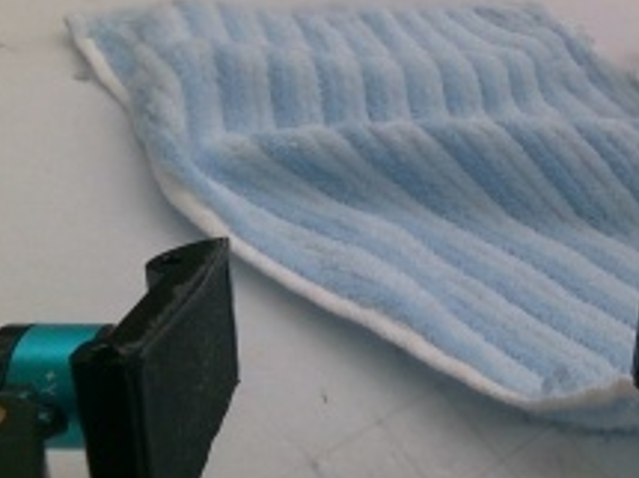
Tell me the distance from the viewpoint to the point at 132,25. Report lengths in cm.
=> Its depth is about 27.1 centimeters.
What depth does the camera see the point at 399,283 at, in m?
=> Estimated at 0.183 meters.
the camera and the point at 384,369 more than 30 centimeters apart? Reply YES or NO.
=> NO.
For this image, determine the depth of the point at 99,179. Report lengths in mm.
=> Maybe 205 millimeters.
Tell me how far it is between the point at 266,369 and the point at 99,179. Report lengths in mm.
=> About 86 millimeters, straight-line.
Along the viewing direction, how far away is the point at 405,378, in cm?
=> I'd say 16.4 centimeters.
